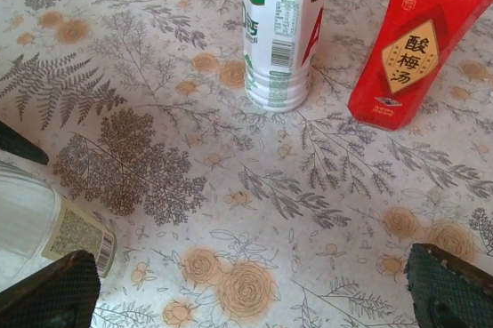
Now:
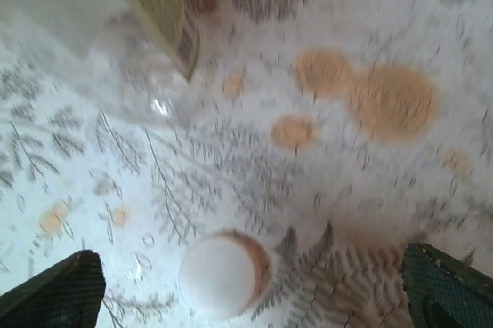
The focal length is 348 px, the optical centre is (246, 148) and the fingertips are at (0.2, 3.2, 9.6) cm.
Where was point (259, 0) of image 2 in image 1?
[162, 208]
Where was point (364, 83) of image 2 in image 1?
[228, 275]
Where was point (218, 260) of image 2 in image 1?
out of view
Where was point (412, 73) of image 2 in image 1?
[259, 269]
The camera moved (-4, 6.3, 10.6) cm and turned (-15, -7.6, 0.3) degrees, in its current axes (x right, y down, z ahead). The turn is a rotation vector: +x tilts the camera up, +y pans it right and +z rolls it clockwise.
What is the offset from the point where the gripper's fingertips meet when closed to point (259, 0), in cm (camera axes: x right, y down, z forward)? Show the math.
Match in image 1: (162, 208)
Lens distortion: small
Corrected for the turn = (162, 208) rotated by (15, 7.6, -0.3) degrees = (211, 116)
Shift in y = 116 − 0 = 116 px
Pixels from centre = 116 − 148 = -32 px
Depth = (focal length × move down − pixels from centre × move ahead) ÷ shift = (348 × 6.3 − (-32) × 10.6) ÷ 116 = (2192.4 − (-339.2)) ÷ 116 = 2531.6 ÷ 116 = 21.8 cm
Right of the camera = (x − centre x) × depth ÷ focal length = (259 − 246) × 21.8 ÷ 348 = 0.8 cm
Down from the camera = (y − centre y) × depth ÷ focal length = (0 − 148) × 21.8 ÷ 348 = -9.3 cm
Offset = (right, down, depth) − fingertips = (0.8, -9.3, 21.8) − (0.2, 3.2, 9.6) = (0.6, -12.5, 12.2) cm
Between the fingers? no
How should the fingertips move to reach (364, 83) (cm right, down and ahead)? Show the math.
Match in image 1: (228, 275)
Lens distortion: small
Corrected for the turn = (228, 275) rotated by (15, 7.6, -0.3) degrees = (275, 179)
Shift in y = 179 − 83 = 96 px
Pixels from centre = 179 − 148 = 31 px
Depth = (focal length × move down − pixels from centre × move ahead) ÷ shift = (348 × 6.3 − 31 × 10.6) ÷ 96 = (2192.4 − 328.6) ÷ 96 = 1863.8 ÷ 96 = 19.4 cm
Right of the camera = (x − centre x) × depth ÷ focal length = (364 − 246) × 19.4 ÷ 348 = 6.6 cm
Down from the camera = (y − centre y) × depth ÷ focal length = (83 − 148) × 19.4 ÷ 348 = -3.6 cm
Offset = (right, down, depth) − fingertips = (6.6, -3.6, 19.4) − (0.2, 3.2, 9.6) = (6.4, -6.8, 9.8) cm
Between the fingers? no
